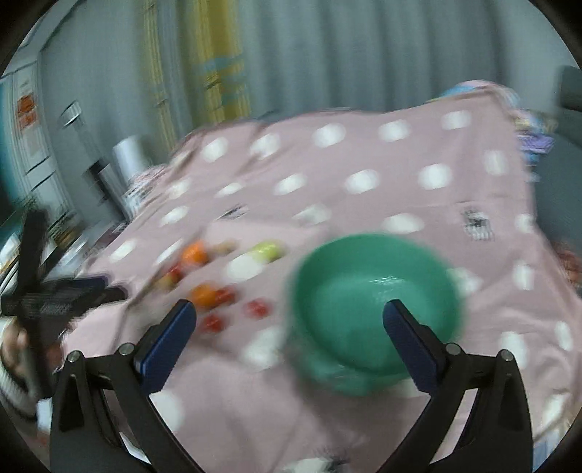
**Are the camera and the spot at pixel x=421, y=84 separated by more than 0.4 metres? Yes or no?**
yes

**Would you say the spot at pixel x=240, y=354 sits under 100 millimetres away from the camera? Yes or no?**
no

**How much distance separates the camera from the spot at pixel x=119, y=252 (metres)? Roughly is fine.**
0.47 metres

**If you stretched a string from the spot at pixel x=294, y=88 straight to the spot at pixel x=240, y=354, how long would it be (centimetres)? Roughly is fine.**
108 centimetres

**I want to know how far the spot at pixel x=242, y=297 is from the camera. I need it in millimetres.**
337 millimetres

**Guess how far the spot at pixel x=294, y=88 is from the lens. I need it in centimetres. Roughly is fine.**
90 centimetres

